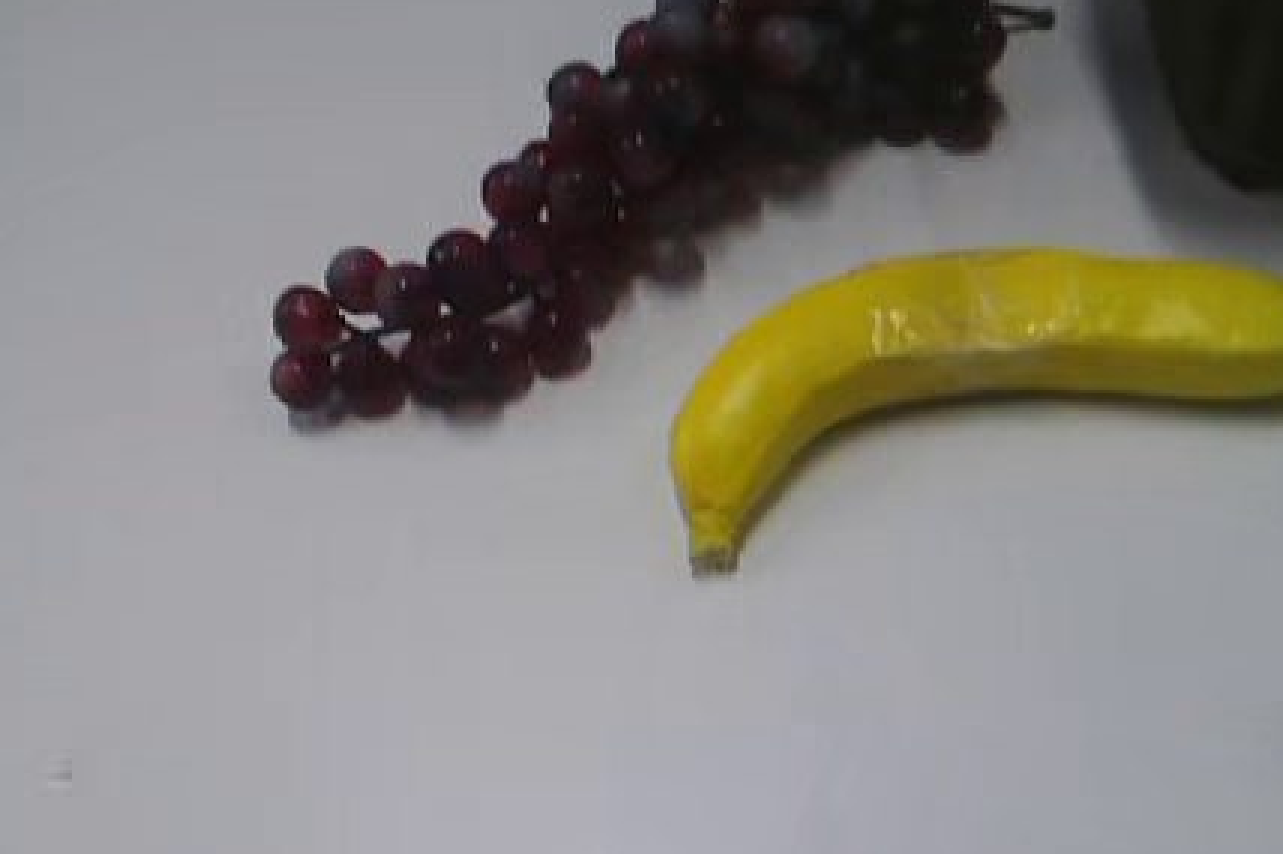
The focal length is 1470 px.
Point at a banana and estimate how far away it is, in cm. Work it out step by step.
Location: (1005, 355)
Edges: (671, 457), (1273, 273)
Apparent span = sqrt((1273 - 671)**2 + (457 - 273)**2) = 629 px
Physical span ~ 15.6 cm
Distance = focal length * physical span / apparent span = 1470 * 15.6 / 629 = 36.5 cm
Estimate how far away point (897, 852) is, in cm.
32.9
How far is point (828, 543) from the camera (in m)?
0.373
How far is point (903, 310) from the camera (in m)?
0.370
